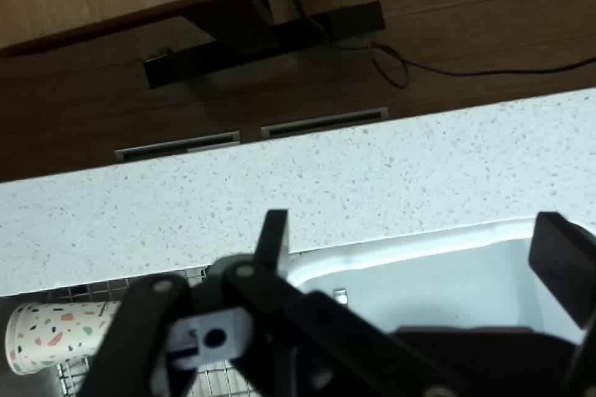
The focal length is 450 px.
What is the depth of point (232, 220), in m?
0.386
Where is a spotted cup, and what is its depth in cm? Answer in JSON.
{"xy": [57, 335], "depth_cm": 55.4}
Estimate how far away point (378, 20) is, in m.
1.153
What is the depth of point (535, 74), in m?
1.215
